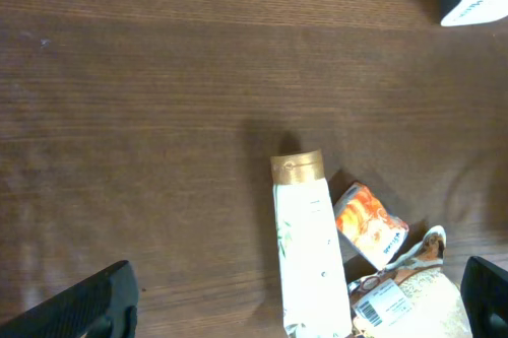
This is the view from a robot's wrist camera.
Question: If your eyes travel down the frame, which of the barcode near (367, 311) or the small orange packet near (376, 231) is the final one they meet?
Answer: the barcode

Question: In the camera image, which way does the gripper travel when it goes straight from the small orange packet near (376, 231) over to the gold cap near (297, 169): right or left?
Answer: left

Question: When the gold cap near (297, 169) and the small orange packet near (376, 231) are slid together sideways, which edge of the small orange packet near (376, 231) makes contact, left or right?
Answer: left

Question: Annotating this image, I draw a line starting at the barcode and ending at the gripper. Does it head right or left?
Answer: left

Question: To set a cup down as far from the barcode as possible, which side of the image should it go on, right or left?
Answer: left

